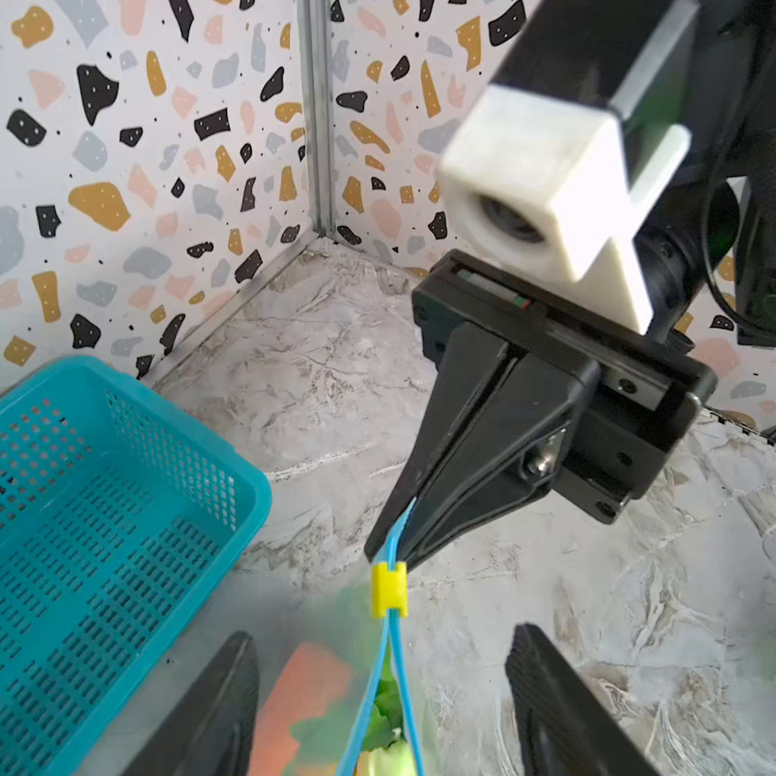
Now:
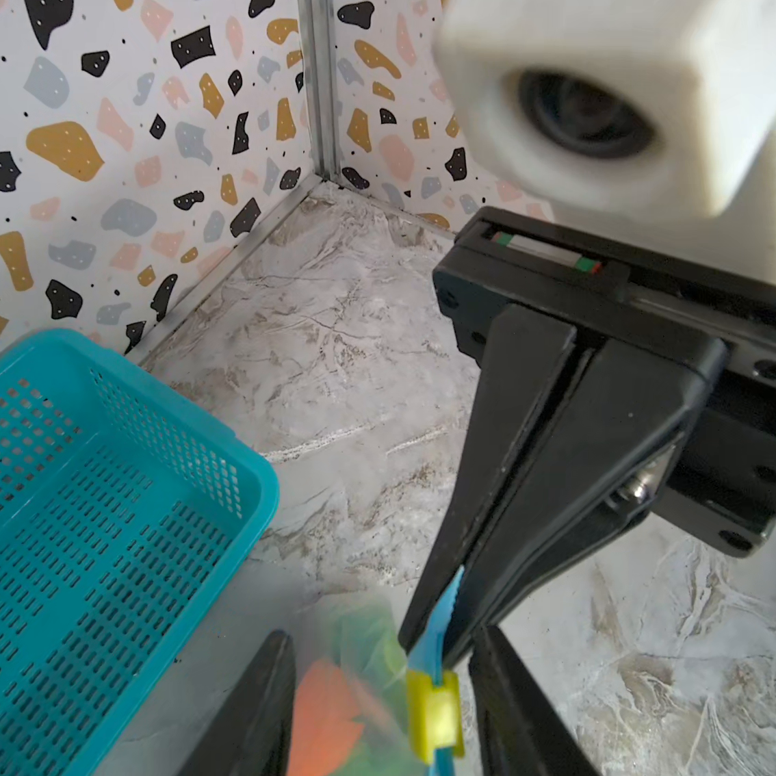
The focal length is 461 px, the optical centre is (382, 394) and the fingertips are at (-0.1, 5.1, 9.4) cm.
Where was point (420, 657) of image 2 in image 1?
[381, 556]
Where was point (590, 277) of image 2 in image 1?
[521, 310]
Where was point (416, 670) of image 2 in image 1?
[377, 564]
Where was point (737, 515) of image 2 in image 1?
[607, 490]
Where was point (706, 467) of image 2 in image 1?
[590, 454]
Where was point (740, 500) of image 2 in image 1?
[610, 480]
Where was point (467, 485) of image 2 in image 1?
[424, 444]
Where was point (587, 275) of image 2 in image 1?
[519, 308]
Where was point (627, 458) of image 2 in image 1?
[530, 431]
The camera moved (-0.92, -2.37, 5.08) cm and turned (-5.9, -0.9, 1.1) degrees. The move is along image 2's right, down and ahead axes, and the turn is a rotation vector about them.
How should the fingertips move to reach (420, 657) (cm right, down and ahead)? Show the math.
Match in image 1: (381, 556)
Lens distortion: small
Without the rotation = (381, 556) rotated by (5.9, 0.9, -1.1) degrees = (391, 504)
Parallax in y = 504 - 657 = -153 px
Pixels from centre = 504 - 394 = 110 px
Depth = (focal length * move down - pixels from centre * move ahead) / parallax = (461 * (-2.37) - 110 * 5.08) / (-153) = (-1092.57 - 558.8) / (-153) = -1651.37 / (-153) = 10.8 cm
Right of the camera: about 0.9 cm
Down from the camera: about 5.7 cm
Offset = (right, down, depth) - fingertips = (0.9, 5.7, 10.8) - (-0.1, 5.1, 9.4) = (1.0, 0.6, 1.4) cm
If I closed now, would that point be between the fingertips? maybe
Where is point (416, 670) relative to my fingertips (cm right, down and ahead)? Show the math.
Match in image 1: (377, 564)
Lens distortion: small
Without the rotation = (377, 564) rotated by (5.9, 0.9, -1.1) degrees = (387, 512)
Parallax in y = 512 - 670 = -158 px
Pixels from centre = 512 - 394 = 118 px
Depth = (focal length * move down - pixels from centre * move ahead) / parallax = (461 * (-2.37) - 118 * 5.08) / (-158) = (-1092.57 - 599.44) / (-158) = -1692.01 / (-158) = 10.7 cm
Right of the camera: about 0.8 cm
Down from the camera: about 6.0 cm
Offset = (right, down, depth) - fingertips = (0.8, 6.0, 10.7) - (-0.1, 5.1, 9.4) = (0.9, 0.9, 1.3) cm
If I closed now, would that point be between the fingertips? maybe
